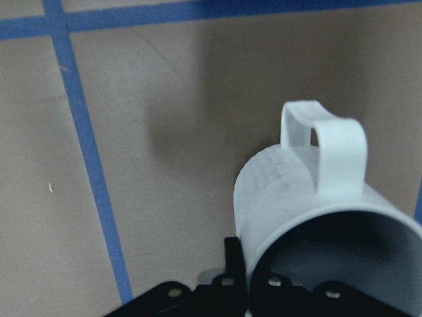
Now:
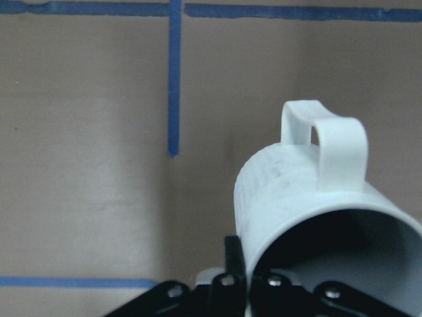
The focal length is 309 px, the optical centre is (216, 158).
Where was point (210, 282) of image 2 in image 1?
on the gripper
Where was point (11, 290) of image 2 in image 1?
[187, 29]
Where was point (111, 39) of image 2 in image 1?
out of view
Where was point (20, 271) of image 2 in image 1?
out of view
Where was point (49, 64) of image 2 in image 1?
out of view
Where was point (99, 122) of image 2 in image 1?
out of view
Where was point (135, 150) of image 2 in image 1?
out of view
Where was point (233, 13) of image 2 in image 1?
out of view
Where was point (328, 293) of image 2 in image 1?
on the gripper
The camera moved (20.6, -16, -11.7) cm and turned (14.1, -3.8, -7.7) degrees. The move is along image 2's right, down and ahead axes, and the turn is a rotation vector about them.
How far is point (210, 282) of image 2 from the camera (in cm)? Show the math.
In image 1: it moves with the camera, so can't triangulate
Estimated depth: about 11.3 cm
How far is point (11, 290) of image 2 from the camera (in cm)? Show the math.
In image 1: (187, 29)
Lens distortion: small
Without the rotation = (187, 29) rotated by (-14.1, 3.8, 7.7) degrees = (220, 110)
Parallax in x = 220 - 11 = 209 px
Pixels from centre = 220 - 216 = 4 px
Depth = (focal length * move right - pixels from centre * move ahead) / parallax = (309 * 20.6 - 4 * (-11.7)) / 209 = (6365.4 - (-46.8)) / 209 = 6412.2 / 209 = 30.7 cm
